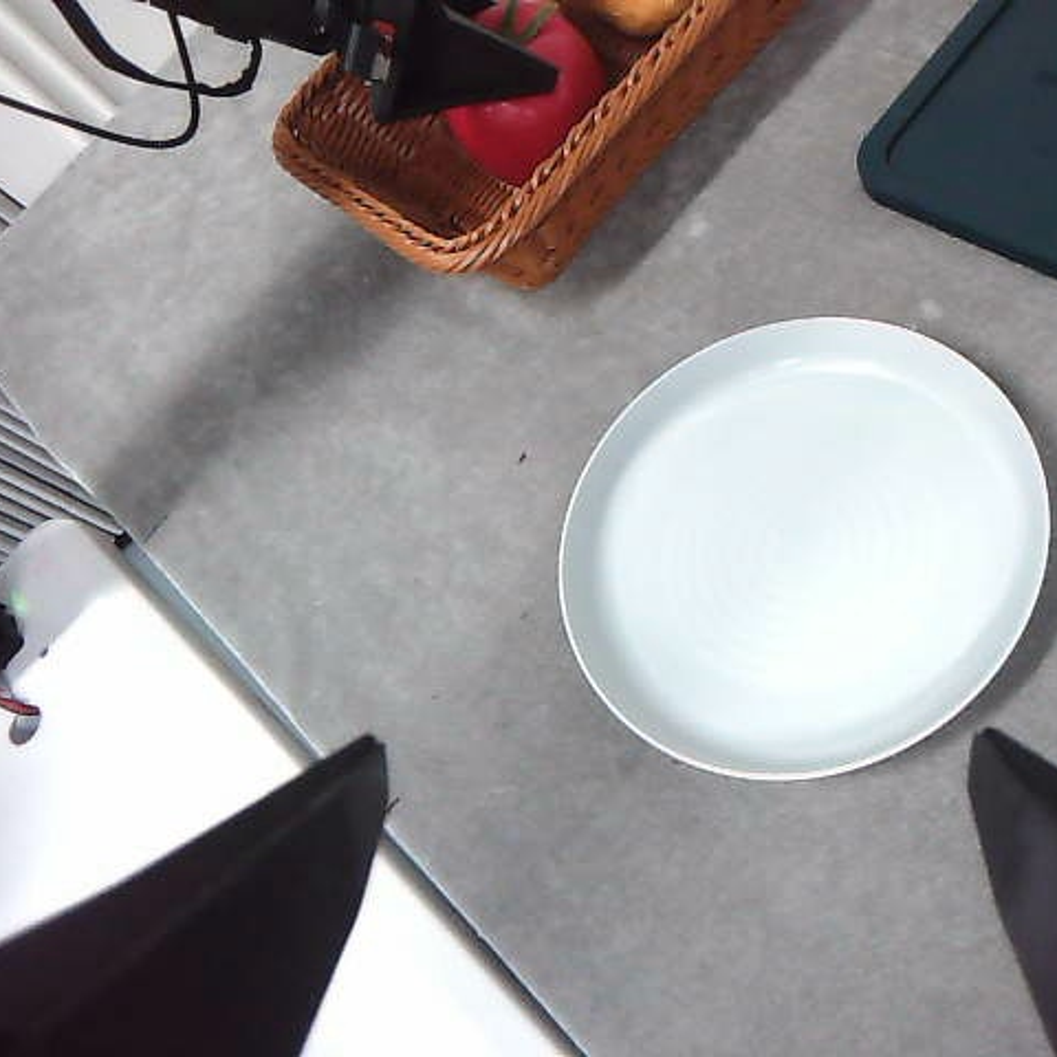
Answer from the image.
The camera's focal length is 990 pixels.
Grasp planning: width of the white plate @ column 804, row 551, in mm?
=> 185
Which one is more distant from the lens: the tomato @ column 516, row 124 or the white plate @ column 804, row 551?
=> tomato
